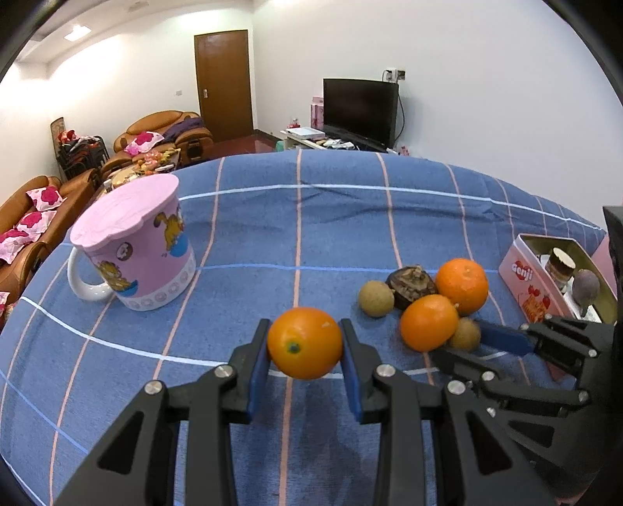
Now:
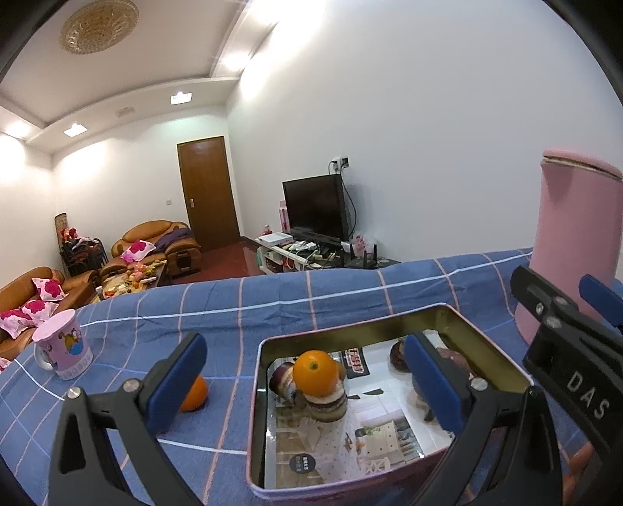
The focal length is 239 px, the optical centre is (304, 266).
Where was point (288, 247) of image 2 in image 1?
[322, 143]
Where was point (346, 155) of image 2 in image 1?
[403, 69]
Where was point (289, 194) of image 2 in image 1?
[328, 92]
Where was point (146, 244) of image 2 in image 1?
[154, 135]
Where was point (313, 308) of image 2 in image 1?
[510, 213]
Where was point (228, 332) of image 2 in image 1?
[451, 218]
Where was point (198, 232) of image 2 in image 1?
[209, 123]
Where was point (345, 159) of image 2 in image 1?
[401, 71]
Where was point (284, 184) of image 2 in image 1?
[325, 81]
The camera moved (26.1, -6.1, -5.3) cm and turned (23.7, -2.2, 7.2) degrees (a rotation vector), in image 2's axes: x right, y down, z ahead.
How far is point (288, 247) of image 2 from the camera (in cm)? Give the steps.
In image 1: (322, 143)
Lens distortion: too large to triangulate
Estimated depth ≈ 191.0 cm
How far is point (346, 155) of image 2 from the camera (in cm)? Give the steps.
In image 1: (403, 69)
Lens distortion: too large to triangulate
Estimated depth ≈ 149.3 cm
